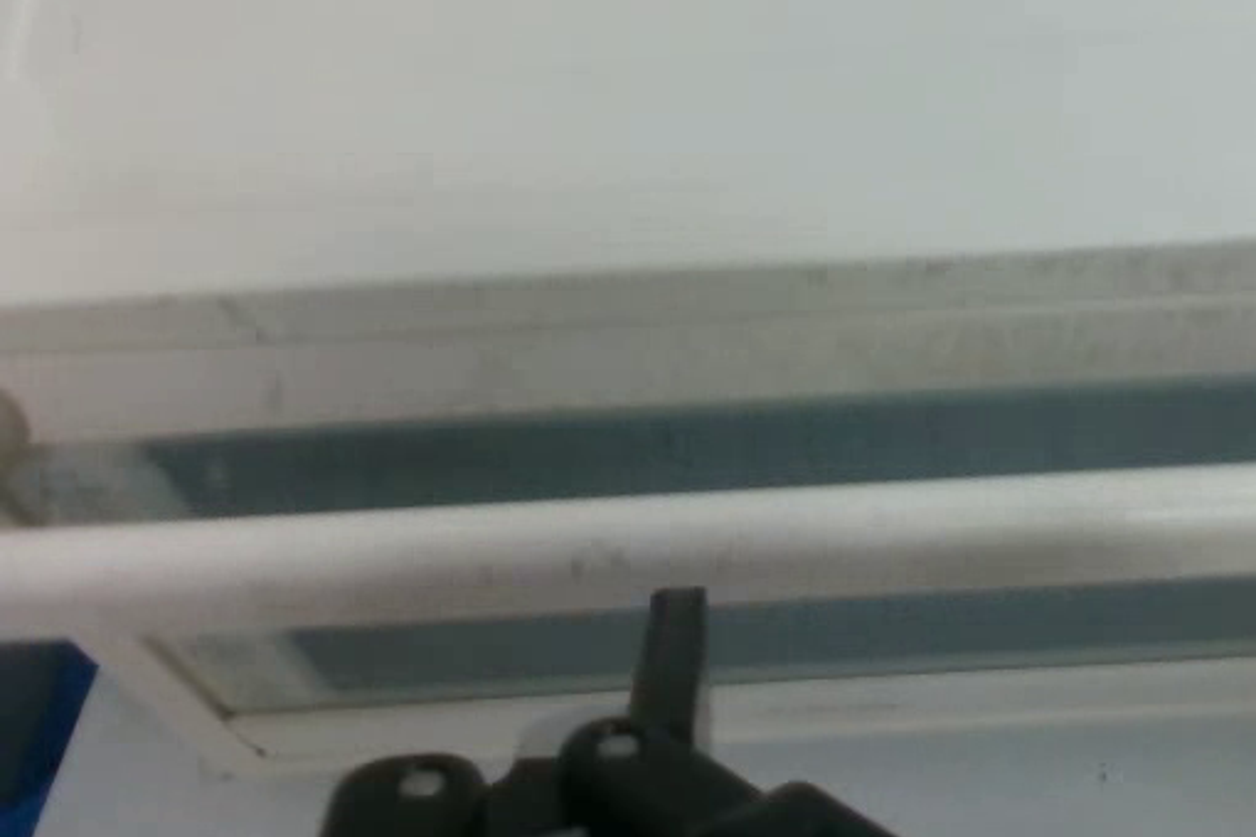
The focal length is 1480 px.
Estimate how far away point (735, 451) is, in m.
0.359
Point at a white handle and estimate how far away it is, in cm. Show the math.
Position in the image: (789, 525)
Edge pixels: (785, 490), (790, 596)
Size in pixels = sqrt((790 - 785)^2 + (596 - 490)^2) = 106 px
Actual size: about 2.1 cm
Depth = focal length * actual size / size in pixels = 1480 * 2.1 / 106 = 29.3 cm
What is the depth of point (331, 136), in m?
0.309
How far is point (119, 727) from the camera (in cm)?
55.6
